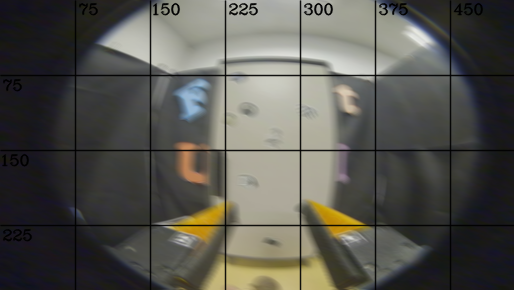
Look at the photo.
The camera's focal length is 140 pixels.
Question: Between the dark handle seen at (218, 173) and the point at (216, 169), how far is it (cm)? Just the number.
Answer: 1.3

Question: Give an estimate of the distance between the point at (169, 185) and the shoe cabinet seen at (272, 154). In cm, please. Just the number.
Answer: 109.5

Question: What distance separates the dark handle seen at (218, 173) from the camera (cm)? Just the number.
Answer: 37.2

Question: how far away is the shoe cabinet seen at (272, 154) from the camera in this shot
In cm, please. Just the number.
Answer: 38.2

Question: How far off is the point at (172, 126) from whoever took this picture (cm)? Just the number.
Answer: 111.0

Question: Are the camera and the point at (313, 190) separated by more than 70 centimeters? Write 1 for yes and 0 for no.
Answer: 0

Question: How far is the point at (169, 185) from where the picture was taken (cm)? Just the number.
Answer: 103.7

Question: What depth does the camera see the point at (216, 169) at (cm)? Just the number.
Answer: 37.3

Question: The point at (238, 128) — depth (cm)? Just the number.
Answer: 40.2

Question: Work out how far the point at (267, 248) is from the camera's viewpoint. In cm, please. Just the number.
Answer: 35.5

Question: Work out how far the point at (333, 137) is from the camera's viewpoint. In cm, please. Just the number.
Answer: 36.4

